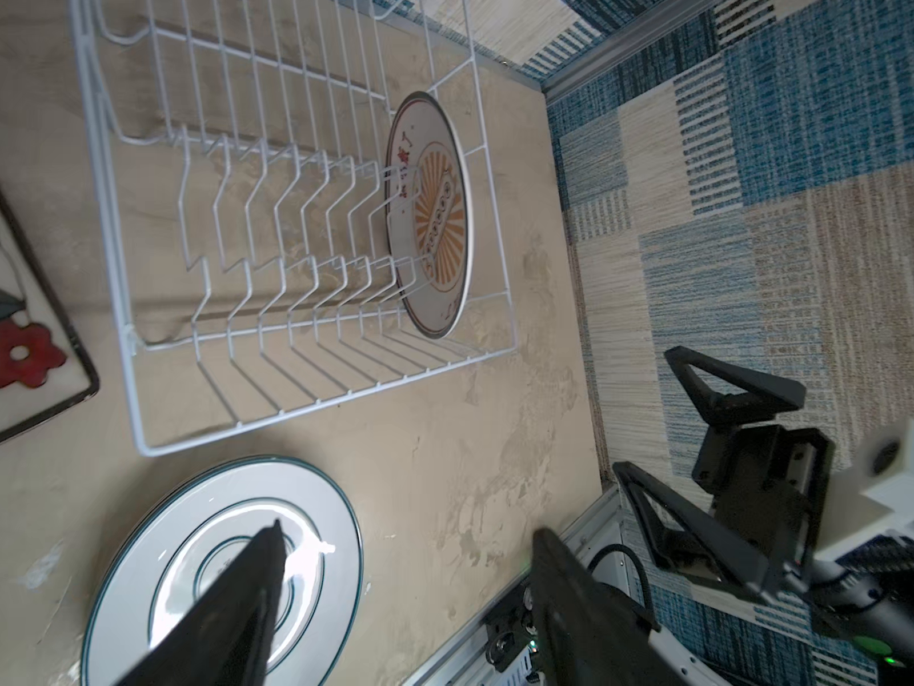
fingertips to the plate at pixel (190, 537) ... 10.5 inches.
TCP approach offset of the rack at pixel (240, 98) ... 13.5 inches.
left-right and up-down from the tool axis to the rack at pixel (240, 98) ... 6.2 inches to the left and 4.3 inches up.
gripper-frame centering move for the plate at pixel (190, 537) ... 6.4 inches to the left and 6.6 inches down.
